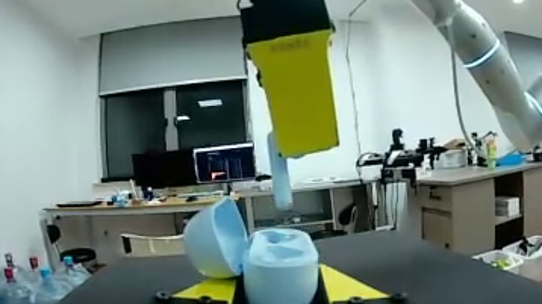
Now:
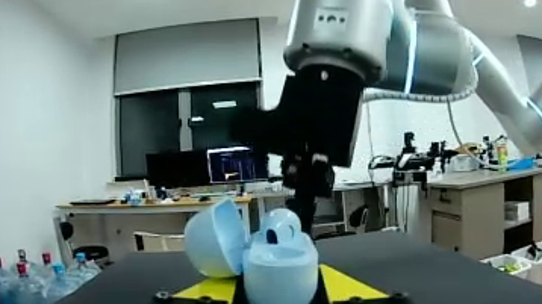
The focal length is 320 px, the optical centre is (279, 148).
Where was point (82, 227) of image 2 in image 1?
[69, 230]
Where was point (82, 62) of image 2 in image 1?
[67, 62]
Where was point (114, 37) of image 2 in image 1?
[99, 35]
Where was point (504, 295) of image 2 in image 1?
[503, 293]
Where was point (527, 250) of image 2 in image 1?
[518, 245]
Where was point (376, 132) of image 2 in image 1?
[363, 129]
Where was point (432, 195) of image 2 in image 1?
[421, 192]
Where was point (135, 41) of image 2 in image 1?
[120, 40]
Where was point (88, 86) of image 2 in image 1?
[73, 87]
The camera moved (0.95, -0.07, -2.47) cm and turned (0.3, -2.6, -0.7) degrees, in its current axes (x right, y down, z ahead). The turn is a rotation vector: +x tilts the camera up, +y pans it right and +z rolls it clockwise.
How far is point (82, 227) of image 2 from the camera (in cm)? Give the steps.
Same point in image 1: (69, 230)
Lens distortion: too large to triangulate
Depth ≈ 274.8 cm
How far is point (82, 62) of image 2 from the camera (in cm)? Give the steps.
Same point in image 1: (67, 62)
Lens distortion: too large to triangulate
Depth ≈ 276.4 cm
